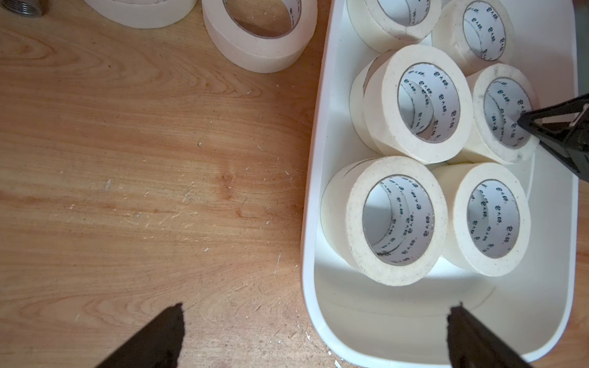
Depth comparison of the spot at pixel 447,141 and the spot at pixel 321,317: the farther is the spot at pixel 447,141.
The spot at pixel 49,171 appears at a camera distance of 24 cm.
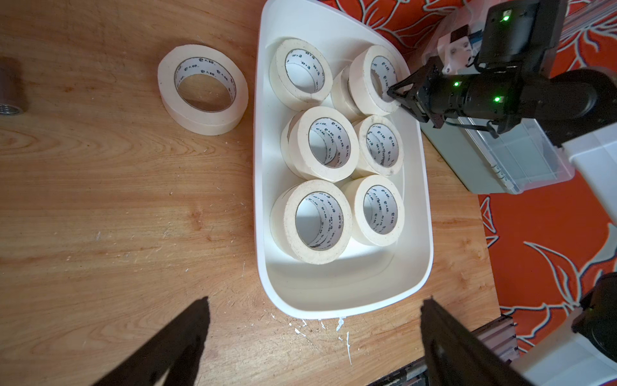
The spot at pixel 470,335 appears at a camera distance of 7 cm.
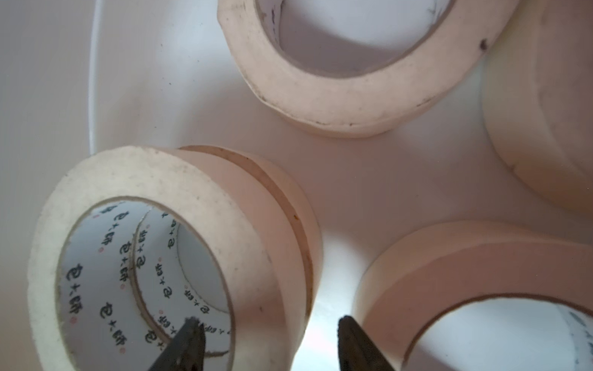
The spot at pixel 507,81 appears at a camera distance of 11 cm.
